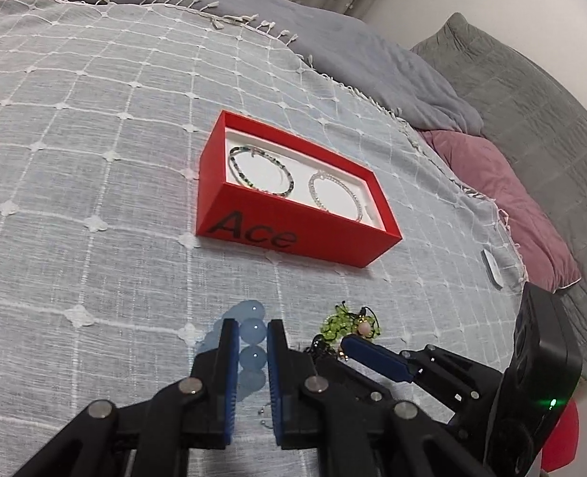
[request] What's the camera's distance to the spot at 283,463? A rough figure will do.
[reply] Approximately 6in.
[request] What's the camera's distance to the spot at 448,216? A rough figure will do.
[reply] Approximately 22in.
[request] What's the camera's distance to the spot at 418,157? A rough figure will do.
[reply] Approximately 24in.
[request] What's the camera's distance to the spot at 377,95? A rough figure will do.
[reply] Approximately 30in.
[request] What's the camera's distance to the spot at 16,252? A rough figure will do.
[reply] Approximately 5in.
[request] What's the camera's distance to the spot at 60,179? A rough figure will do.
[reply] Approximately 7in.
